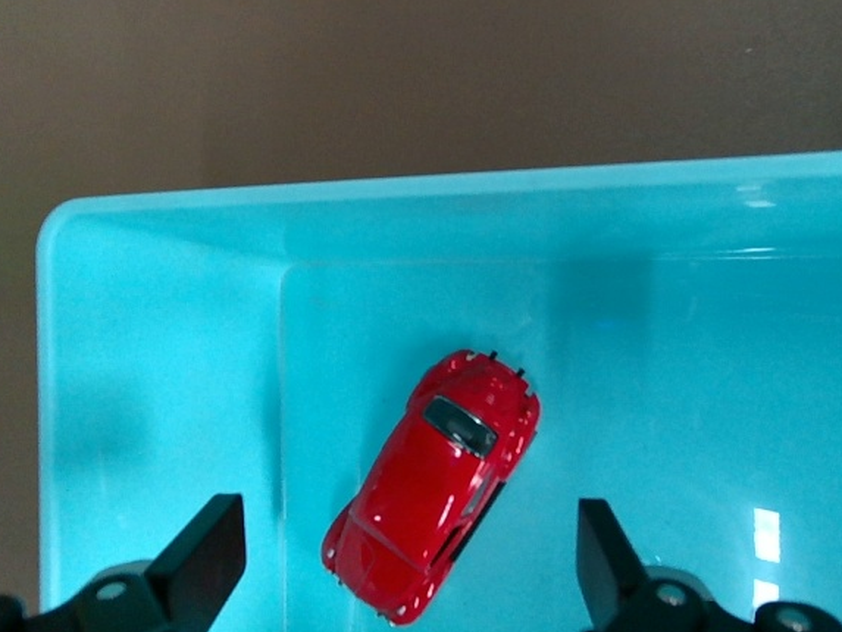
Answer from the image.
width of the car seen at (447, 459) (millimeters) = 43
